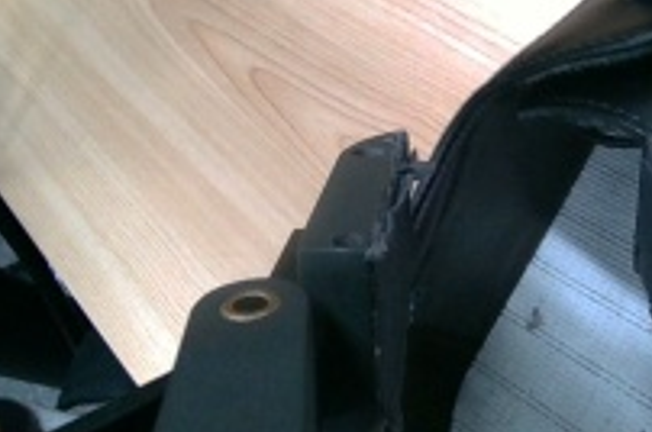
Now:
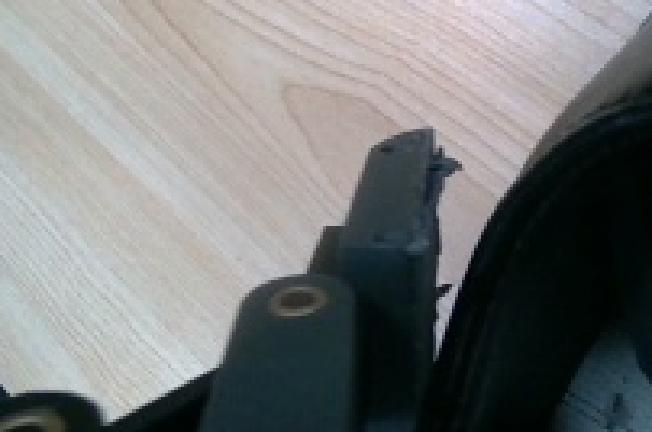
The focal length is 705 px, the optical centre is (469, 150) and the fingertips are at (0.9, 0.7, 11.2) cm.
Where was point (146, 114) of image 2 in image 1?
[243, 159]
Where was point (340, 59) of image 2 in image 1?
[378, 118]
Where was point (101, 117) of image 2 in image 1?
[211, 162]
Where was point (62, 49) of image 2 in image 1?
[187, 116]
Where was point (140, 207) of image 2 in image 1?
[234, 226]
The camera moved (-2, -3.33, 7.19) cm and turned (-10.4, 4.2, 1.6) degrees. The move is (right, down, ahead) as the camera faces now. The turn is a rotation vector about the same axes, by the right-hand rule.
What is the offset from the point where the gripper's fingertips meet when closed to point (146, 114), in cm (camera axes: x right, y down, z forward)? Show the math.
Match in image 1: (243, 159)
Lens distortion: small
Corrected for the turn = (243, 159) rotated by (10.4, -4.2, -1.6) degrees = (179, 36)
Disparity in y = 36 - 114 = -78 px
Pixels from centre = 36 - 150 = -114 px
Depth = (focal length · move down - pixels from centre · move ahead) / disparity = (705 · (-3.33) - (-114) · 7.19) / (-78) = (-2347.65 - (-819.66)) / (-78) = -1527.99 / (-78) = 19.6 cm
Right of the camera = (x - centre x) · depth / focal length = (146 - 469) · 19.6 / 705 = -9.0 cm
Down from the camera = (y - centre y) · depth / focal length = (114 - 150) · 19.6 / 705 = -1.0 cm
From the fingertips = (right, down, depth) - fingertips = (-9.0, -1.0, 19.6) - (0.9, 0.7, 11.2) = (-9.9, -1.7, 8.4) cm
Between the fingers? no
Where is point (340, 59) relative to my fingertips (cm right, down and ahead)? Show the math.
Match in image 1: (378, 118)
Lens distortion: small
Corrected for the turn = (378, 118) rotated by (10.4, -4.2, -1.6) degrees = (319, -11)
Disparity in y = -11 - 59 = -70 px
Pixels from centre = -11 - 150 = -161 px
Depth = (focal length · move down - pixels from centre · move ahead) / disparity = (705 · (-3.33) - (-161) · 7.19) / (-70) = (-2347.65 - (-1157.59)) / (-70) = -1190.06 / (-70) = 17.0 cm
Right of the camera = (x - centre x) · depth / focal length = (340 - 469) · 17.0 / 705 = -3.1 cm
Down from the camera = (y - centre y) · depth / focal length = (59 - 150) · 17.0 / 705 = -2.2 cm
From the fingertips = (right, down, depth) - fingertips = (-3.1, -2.2, 17.0) - (0.9, 0.7, 11.2) = (-4.0, -2.9, 5.8) cm
Between the fingers? no
